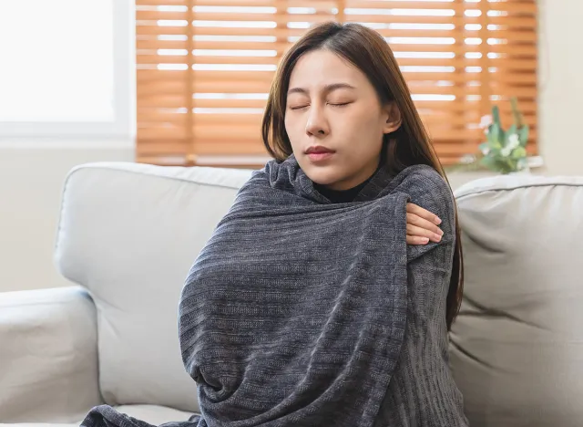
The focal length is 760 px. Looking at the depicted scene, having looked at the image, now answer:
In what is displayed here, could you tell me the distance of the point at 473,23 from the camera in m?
2.66

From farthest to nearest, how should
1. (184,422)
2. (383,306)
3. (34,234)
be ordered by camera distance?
(34,234)
(184,422)
(383,306)

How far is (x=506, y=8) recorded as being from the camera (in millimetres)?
2648

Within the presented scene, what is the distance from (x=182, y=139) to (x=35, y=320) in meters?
1.12

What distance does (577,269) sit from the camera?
1.34m

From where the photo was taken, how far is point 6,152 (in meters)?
2.46

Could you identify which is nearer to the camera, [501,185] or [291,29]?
[501,185]

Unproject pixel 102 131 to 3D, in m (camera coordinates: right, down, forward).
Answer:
(-0.65, -0.28, 2.62)

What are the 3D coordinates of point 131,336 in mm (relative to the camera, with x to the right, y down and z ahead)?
(-330, 253, 1573)

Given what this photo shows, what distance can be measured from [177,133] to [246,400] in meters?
1.53

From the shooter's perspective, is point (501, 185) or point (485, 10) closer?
point (501, 185)

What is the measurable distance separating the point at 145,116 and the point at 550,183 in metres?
1.49

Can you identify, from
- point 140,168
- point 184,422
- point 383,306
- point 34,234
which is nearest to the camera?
point 383,306

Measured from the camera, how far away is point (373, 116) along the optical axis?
127 centimetres

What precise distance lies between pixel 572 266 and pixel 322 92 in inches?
21.2

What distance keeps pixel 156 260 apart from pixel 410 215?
619 millimetres

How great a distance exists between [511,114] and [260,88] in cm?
89

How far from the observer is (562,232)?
53.3 inches

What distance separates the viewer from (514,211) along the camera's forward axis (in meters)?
1.39

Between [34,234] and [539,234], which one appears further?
[34,234]

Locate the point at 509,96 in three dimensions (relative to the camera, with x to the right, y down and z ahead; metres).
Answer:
(0.77, -0.41, 2.68)

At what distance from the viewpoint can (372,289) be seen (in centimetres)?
114

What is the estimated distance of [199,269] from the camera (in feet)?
4.11
